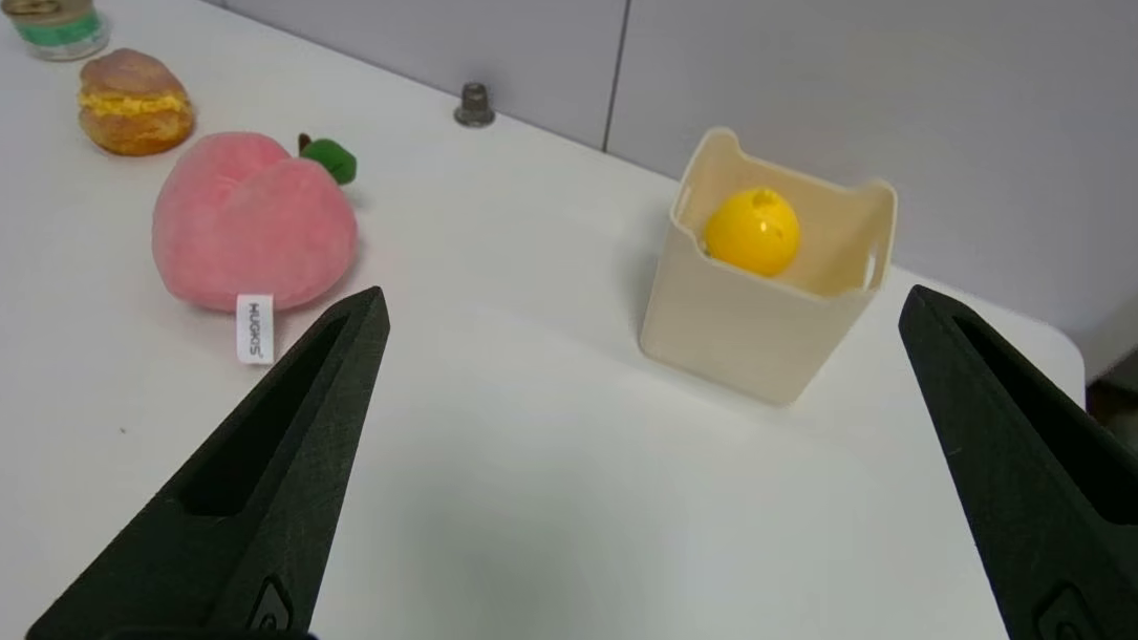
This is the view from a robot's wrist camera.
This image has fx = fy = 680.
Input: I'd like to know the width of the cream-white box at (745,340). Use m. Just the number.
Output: 0.113
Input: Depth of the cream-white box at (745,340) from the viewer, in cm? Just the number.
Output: 40.9
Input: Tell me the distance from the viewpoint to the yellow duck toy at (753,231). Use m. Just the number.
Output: 0.391
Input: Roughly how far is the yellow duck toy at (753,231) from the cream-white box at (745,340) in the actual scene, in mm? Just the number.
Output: 65
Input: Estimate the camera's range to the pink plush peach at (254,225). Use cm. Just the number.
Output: 39.5
